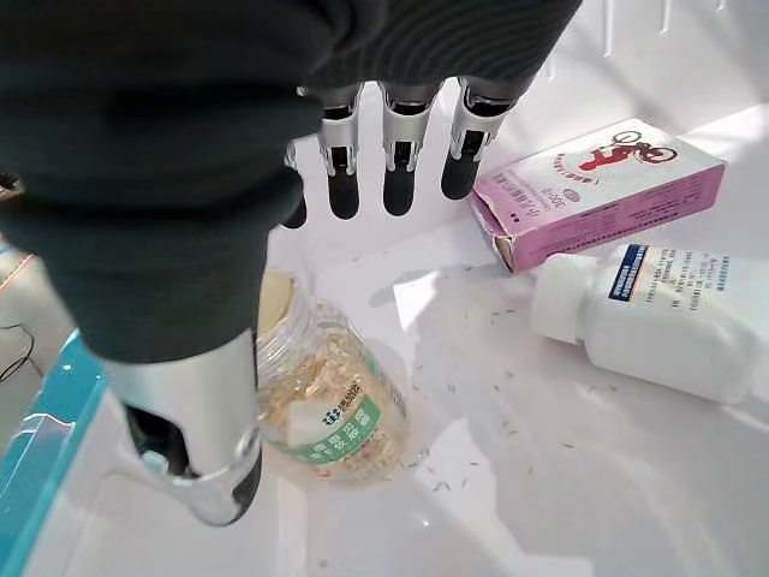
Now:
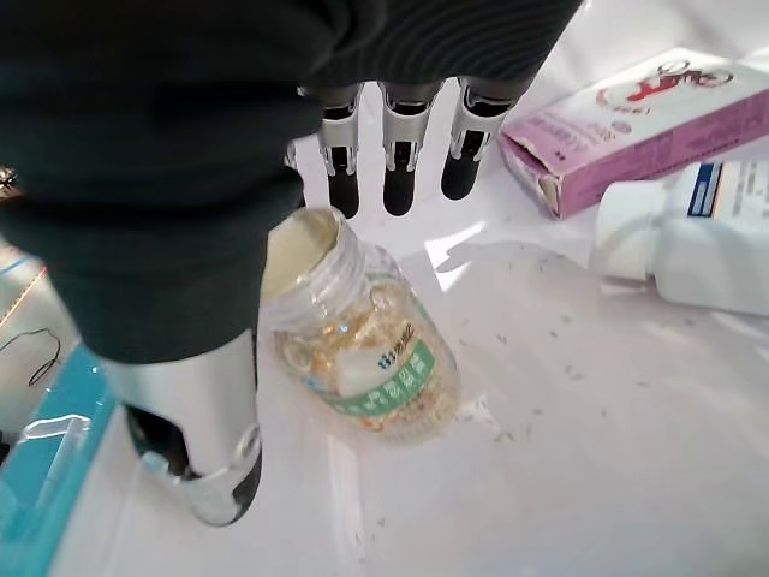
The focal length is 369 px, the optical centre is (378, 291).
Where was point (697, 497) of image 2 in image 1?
[599, 558]
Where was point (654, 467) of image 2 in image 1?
[567, 526]
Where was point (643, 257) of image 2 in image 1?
[574, 325]
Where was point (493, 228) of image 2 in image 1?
[454, 276]
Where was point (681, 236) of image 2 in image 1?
[604, 313]
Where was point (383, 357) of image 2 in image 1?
[328, 414]
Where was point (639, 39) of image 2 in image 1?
[596, 109]
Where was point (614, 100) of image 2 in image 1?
[569, 166]
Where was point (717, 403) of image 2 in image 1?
[628, 469]
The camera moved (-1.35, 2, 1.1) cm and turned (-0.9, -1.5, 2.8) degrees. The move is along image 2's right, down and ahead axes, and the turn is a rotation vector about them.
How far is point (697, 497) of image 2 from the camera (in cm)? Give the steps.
Match in image 1: (599, 558)
Lens distortion: small
With the camera's turn undone = (599, 558) rotated by (0.9, 1.5, -2.8) degrees = (623, 542)
Shift in x = 623 − 697 = -74 px
Pixels from centre = 623 − 378 = 245 px
Depth = (focal length × move right − pixels from centre × move ahead) ÷ shift = (369 × (-1.35) − 245 × 1.1) ÷ (-74) = (-498.15 − 269.5) ÷ (-74) = -767.65 ÷ (-74) = 10.4 cm
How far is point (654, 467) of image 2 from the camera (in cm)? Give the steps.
Match in image 1: (567, 526)
Lens distortion: small
With the camera's turn undone = (567, 526) rotated by (0.9, 1.5, -2.8) degrees = (589, 511)
Shift in x = 589 − 654 = -65 px
Pixels from centre = 589 − 378 = 211 px
Depth = (focal length × move right − pixels from centre × move ahead) ÷ shift = (369 × (-1.35) − 211 × 1.1) ÷ (-65) = (-498.15 − 232.1) ÷ (-65) = -730.25 ÷ (-65) = 11.2 cm
